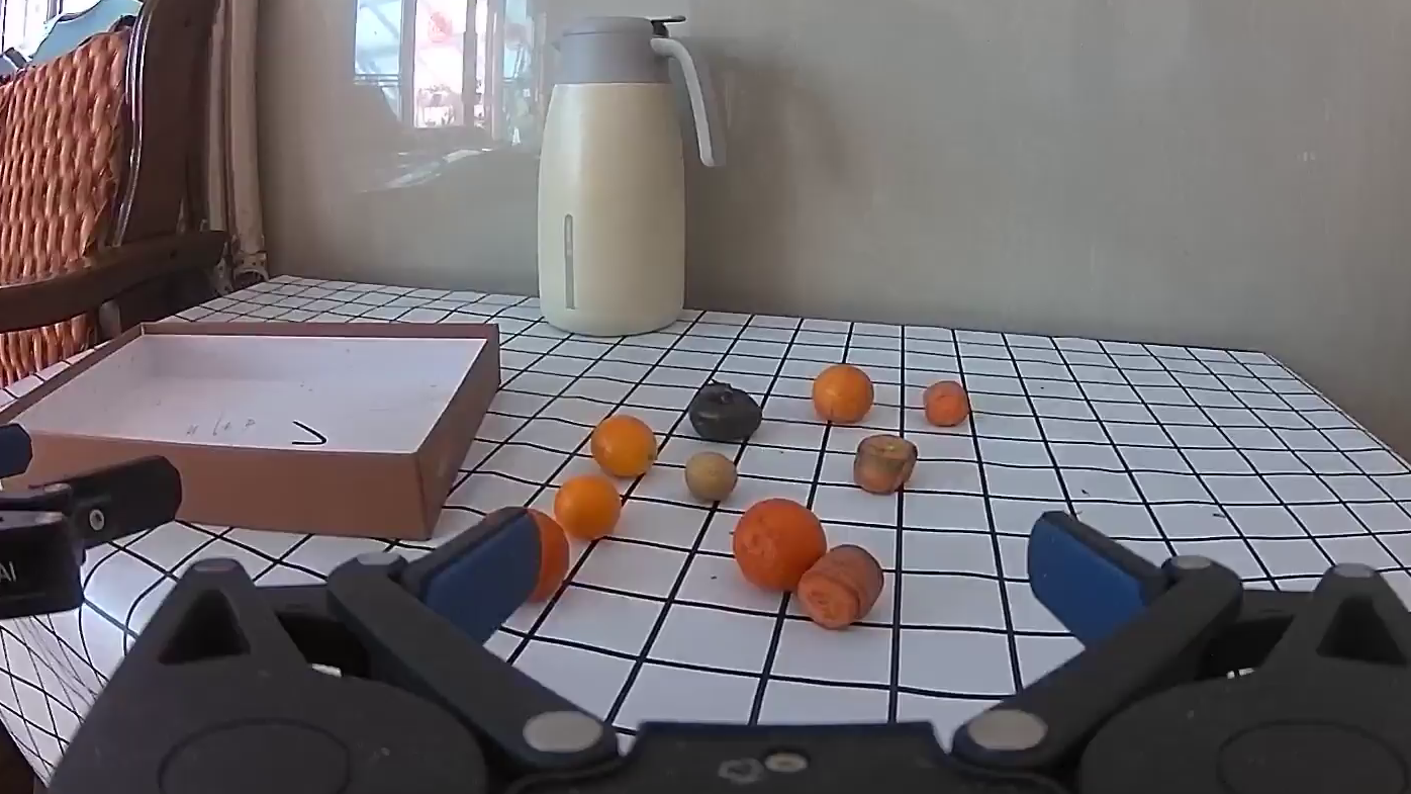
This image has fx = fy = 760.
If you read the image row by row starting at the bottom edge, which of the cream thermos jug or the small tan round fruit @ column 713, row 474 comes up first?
the small tan round fruit
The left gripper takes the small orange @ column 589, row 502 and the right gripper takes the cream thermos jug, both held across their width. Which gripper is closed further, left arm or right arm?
left arm
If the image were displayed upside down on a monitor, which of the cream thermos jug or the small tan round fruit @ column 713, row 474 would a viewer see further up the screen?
the small tan round fruit
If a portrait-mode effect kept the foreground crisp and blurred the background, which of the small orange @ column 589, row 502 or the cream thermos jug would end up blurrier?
the cream thermos jug
